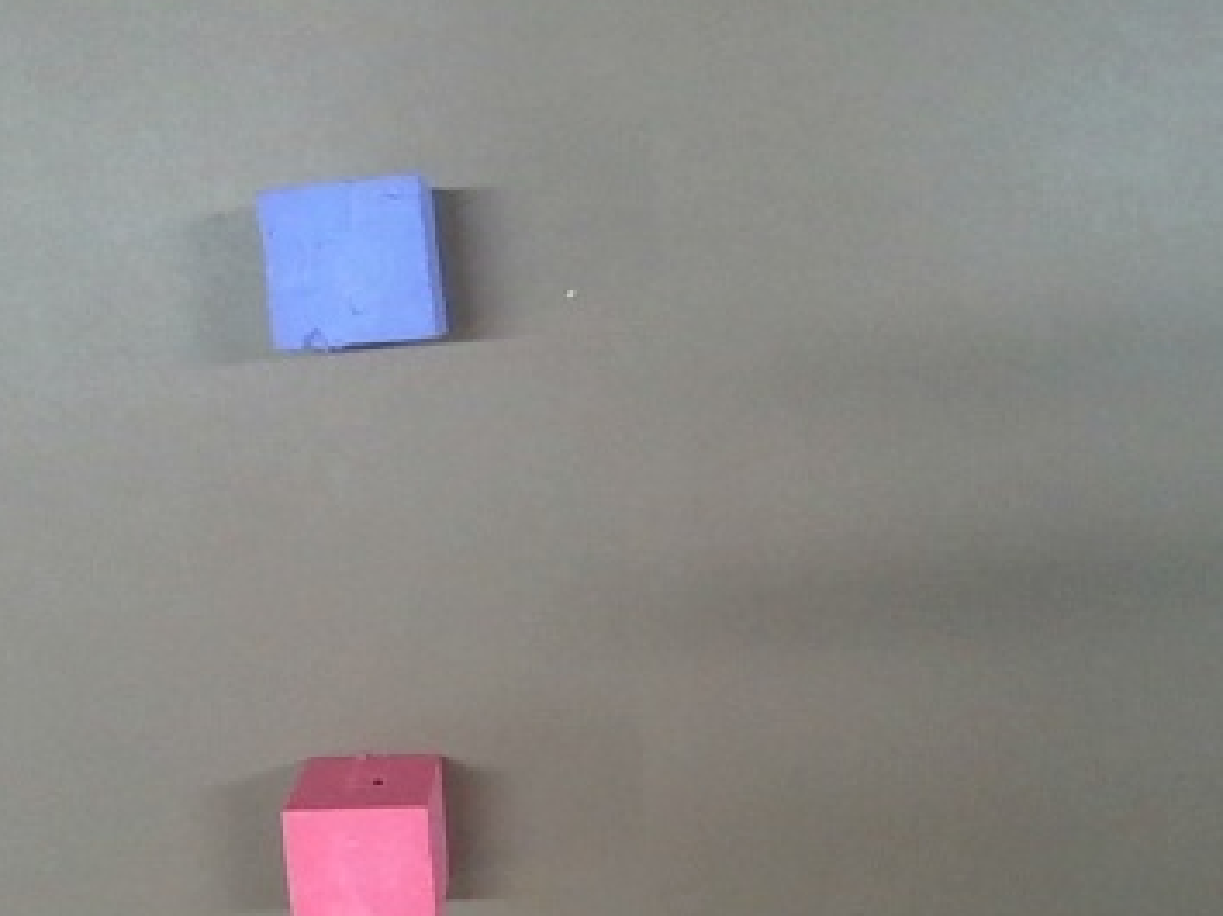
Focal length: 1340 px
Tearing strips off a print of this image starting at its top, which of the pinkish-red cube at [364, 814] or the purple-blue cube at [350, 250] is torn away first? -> The purple-blue cube.
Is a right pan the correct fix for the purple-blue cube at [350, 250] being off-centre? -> No.
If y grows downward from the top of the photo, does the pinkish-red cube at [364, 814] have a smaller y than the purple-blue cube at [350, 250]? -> No.
